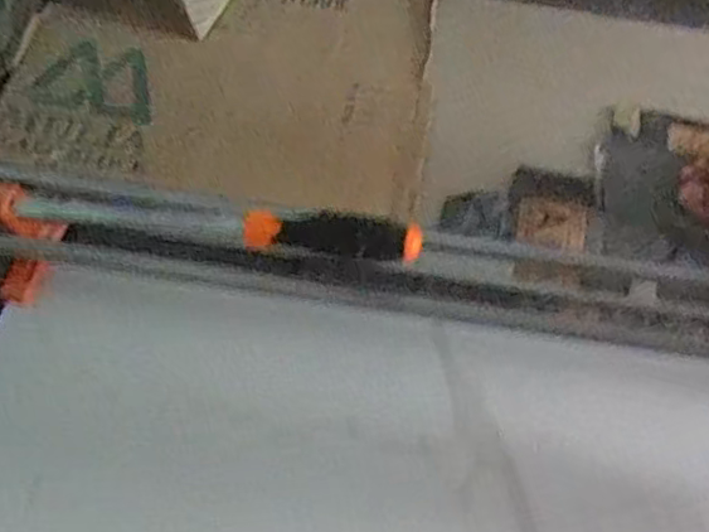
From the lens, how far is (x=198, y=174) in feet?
2.62

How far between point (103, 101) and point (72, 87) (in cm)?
3.1

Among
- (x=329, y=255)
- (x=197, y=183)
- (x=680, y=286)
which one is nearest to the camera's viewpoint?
(x=329, y=255)

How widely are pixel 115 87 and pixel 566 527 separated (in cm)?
57.0

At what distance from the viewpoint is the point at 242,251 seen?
0.52 metres

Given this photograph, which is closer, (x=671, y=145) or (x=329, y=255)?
(x=329, y=255)

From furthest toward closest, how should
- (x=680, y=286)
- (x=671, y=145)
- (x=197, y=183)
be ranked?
(x=197, y=183) → (x=671, y=145) → (x=680, y=286)

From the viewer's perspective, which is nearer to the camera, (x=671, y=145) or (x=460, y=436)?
(x=460, y=436)

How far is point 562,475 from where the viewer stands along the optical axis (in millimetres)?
509

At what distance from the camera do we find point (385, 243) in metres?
0.50

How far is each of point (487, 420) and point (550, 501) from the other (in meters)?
0.07

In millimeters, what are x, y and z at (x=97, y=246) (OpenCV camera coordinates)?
(-181, -14, 551)

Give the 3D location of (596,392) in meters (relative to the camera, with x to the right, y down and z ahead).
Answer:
(0.165, 0.086, 0.512)

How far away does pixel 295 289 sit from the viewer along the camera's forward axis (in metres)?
0.53

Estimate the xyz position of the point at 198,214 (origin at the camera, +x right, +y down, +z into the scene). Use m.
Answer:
(-0.106, -0.035, 0.529)

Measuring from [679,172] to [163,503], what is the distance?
51.0cm

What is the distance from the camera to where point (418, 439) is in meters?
0.52

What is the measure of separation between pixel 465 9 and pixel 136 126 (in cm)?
35.3

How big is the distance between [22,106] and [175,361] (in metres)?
0.32

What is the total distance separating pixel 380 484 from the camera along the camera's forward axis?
20.54 inches

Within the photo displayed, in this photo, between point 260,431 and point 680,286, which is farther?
point 680,286

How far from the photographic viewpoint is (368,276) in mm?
518

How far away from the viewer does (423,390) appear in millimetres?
525
